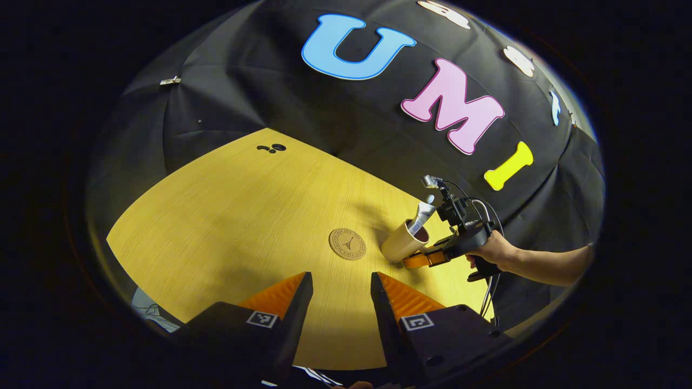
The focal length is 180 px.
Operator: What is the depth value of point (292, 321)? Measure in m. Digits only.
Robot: 0.073
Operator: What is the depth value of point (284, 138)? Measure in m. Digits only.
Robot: 0.637
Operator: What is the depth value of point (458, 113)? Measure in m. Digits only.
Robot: 0.450
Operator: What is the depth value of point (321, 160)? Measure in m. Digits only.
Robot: 0.625
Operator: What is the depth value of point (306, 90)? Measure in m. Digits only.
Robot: 0.496
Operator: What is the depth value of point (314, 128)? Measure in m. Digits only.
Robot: 0.616
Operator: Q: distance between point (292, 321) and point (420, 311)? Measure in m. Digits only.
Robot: 0.077
